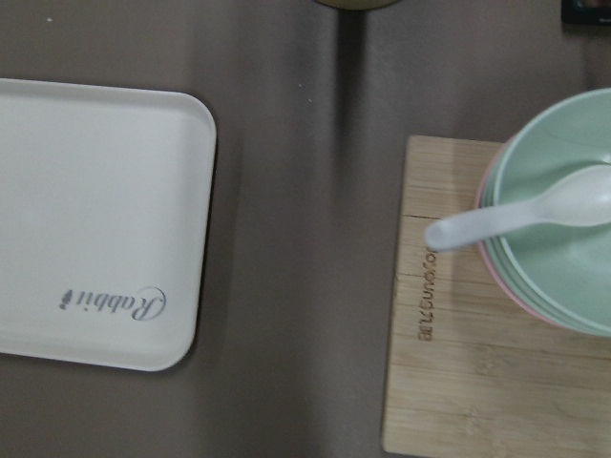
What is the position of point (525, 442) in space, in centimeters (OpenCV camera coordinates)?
(16.3, 16.0, 32.7)

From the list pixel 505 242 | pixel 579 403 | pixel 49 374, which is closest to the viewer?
pixel 505 242

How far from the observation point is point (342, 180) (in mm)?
354

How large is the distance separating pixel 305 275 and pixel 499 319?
152mm

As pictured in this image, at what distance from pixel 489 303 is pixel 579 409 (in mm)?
101

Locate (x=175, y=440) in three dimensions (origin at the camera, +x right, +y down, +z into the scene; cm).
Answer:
(-10.3, 16.7, 34.5)

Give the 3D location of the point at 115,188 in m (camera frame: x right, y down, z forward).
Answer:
(-0.157, -0.032, 0.364)

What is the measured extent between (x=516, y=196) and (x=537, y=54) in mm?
156

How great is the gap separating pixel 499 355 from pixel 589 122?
0.17 metres

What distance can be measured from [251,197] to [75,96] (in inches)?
6.85

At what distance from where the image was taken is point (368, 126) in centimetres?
35.6

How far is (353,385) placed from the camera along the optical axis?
34.1 centimetres

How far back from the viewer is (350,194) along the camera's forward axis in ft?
1.16

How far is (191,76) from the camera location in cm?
36.9

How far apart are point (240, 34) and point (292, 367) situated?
276 mm

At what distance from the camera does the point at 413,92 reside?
35.6cm

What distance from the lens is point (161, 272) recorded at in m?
0.36

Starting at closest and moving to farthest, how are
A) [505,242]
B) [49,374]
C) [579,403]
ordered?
[505,242]
[579,403]
[49,374]

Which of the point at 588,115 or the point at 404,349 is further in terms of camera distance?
the point at 404,349

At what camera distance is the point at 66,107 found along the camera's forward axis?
372 mm

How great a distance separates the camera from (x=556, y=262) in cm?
28.0

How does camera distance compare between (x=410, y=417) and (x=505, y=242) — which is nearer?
(x=505, y=242)

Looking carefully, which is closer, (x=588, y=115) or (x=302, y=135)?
(x=588, y=115)
